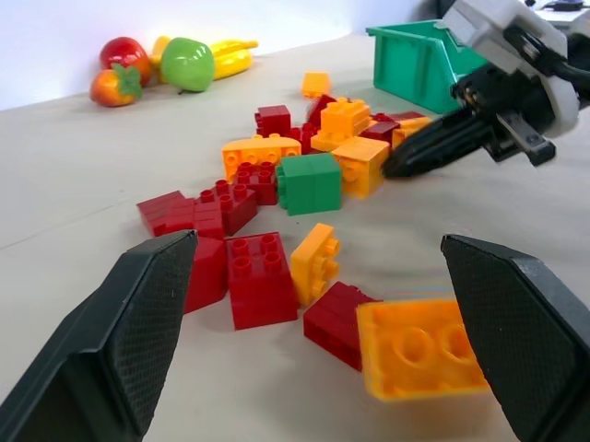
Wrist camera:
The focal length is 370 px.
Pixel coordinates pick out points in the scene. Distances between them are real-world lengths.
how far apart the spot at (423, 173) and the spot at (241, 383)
19.2 cm

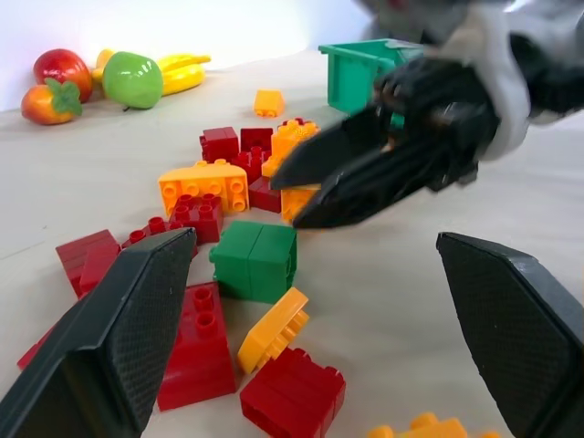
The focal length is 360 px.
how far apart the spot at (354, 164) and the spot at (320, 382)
8.8 cm

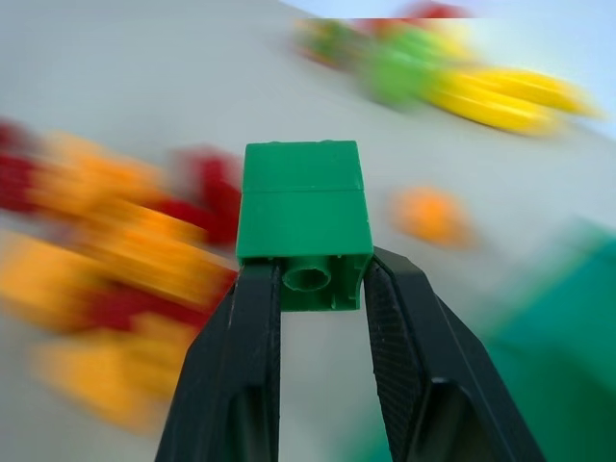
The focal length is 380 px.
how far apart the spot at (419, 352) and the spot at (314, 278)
4.2 cm

